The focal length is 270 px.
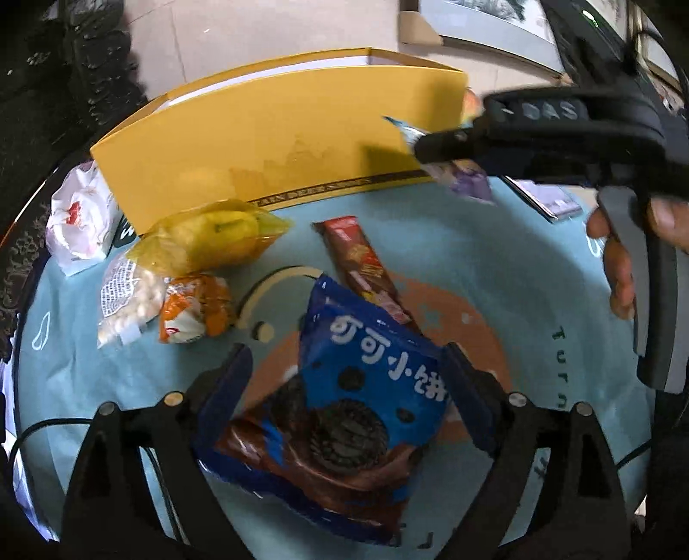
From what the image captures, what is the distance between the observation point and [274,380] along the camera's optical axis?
0.456 ft

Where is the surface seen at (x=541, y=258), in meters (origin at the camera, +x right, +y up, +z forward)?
(0.171, 0.015, 0.182)

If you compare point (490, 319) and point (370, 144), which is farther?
point (370, 144)

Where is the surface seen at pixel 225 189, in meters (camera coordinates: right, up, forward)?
(-0.098, 0.071, 0.197)

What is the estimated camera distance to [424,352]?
0.114 meters

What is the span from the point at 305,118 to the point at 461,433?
227mm

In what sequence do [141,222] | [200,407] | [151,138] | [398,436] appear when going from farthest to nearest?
[141,222] → [151,138] → [398,436] → [200,407]

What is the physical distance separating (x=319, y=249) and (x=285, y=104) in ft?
0.369

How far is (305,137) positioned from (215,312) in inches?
5.55

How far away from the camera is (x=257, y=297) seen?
17.5 centimetres

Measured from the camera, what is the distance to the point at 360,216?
22.2 centimetres

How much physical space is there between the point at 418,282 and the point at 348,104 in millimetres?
141

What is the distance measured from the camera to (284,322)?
16.3 centimetres

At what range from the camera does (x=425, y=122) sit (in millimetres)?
193

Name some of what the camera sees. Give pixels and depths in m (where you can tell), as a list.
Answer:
- red-brown wafer bar (360, 263): 0.175 m
- box (276, 142): 0.179 m
- blue cookie bag (358, 388): 0.108 m
- yellow bag (211, 237): 0.145 m
- orange packet (194, 308): 0.141 m
- white tissue pack (80, 220)

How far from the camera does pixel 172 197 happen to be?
184 millimetres

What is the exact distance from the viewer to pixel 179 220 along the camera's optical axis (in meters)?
0.139

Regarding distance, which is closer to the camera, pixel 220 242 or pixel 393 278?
pixel 220 242
